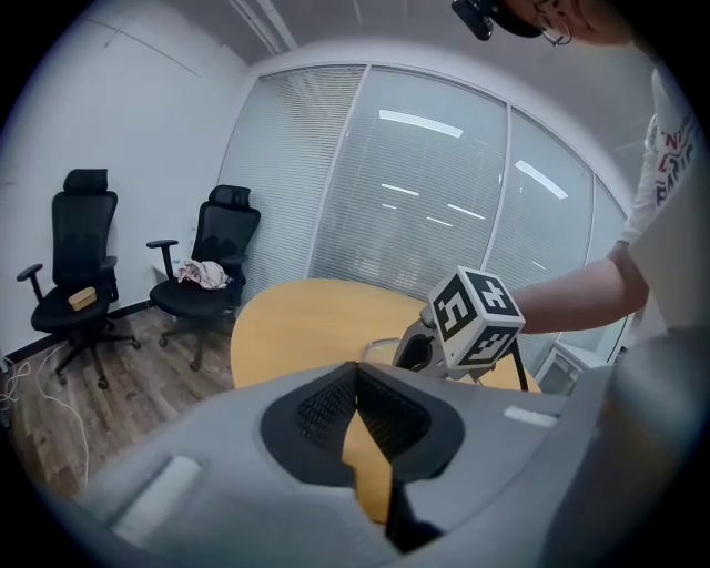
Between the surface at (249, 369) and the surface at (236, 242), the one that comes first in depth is the surface at (249, 369).
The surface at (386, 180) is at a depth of 0.94 meters.
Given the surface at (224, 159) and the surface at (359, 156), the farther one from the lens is the surface at (224, 159).
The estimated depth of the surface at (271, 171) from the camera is 1.05 meters.
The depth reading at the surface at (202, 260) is 0.98 meters.
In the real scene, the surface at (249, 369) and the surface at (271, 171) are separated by 1.35 meters, point to point.
